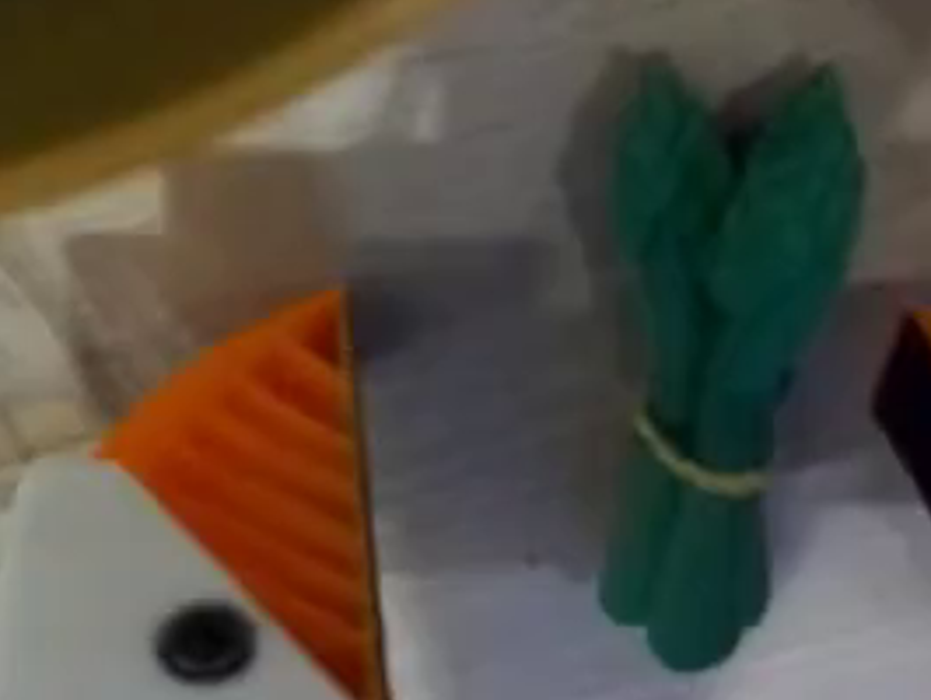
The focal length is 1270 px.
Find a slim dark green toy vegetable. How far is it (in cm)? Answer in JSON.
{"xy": [733, 215], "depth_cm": 17.1}
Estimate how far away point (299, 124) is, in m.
0.18
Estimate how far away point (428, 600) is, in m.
0.23
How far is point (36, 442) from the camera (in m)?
0.21
